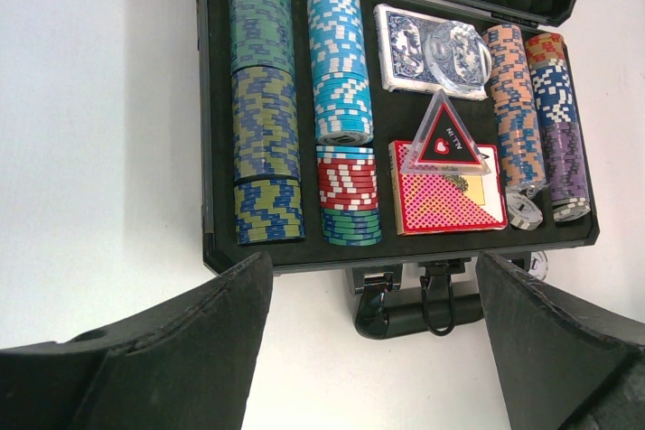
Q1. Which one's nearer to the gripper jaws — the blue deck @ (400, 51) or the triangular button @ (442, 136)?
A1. triangular button

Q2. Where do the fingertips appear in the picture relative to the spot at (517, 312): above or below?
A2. above

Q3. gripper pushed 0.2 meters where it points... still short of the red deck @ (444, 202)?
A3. nope

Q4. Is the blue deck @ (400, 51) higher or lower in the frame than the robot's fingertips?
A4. higher

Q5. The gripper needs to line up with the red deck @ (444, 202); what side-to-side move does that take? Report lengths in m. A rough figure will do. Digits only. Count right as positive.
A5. 0.05

